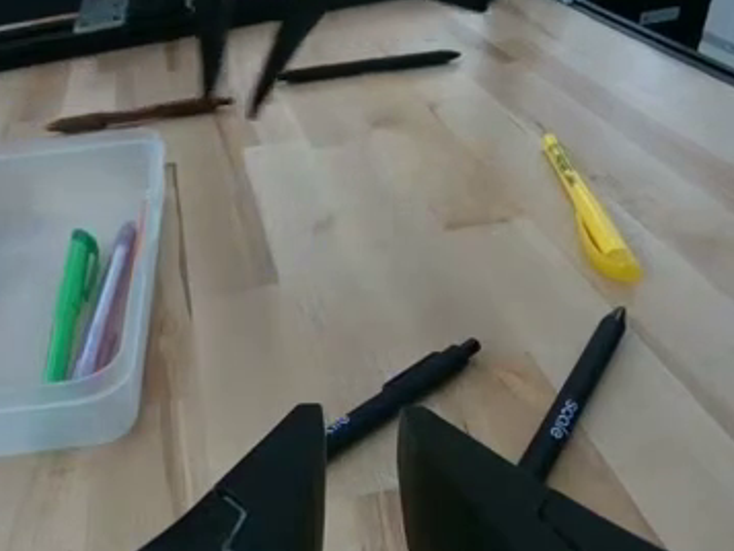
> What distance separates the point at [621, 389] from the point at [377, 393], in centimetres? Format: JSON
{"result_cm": 9.3}
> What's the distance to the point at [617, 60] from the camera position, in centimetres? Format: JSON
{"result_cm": 53.3}
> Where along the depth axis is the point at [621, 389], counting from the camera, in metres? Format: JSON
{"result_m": 0.261}
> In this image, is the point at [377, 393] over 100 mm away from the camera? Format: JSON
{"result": true}
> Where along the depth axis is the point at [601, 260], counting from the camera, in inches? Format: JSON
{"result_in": 12.6}
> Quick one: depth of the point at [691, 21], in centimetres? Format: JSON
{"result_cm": 89.8}
